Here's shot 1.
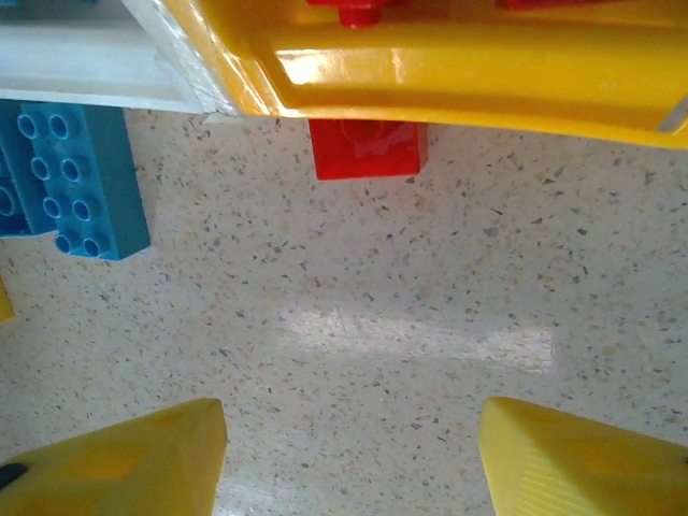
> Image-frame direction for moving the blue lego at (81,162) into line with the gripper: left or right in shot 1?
Right
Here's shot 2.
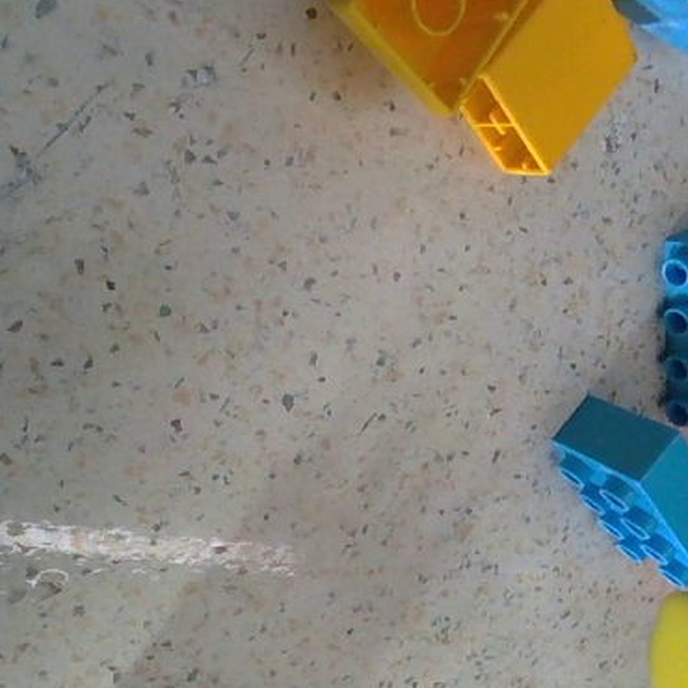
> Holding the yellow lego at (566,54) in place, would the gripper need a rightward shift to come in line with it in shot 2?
Yes
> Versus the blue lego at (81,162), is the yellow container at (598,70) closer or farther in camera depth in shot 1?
Closer
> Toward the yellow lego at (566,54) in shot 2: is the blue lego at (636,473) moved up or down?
Up
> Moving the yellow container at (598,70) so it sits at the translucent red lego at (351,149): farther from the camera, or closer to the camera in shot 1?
Farther
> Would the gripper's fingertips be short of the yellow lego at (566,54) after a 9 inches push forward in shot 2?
No
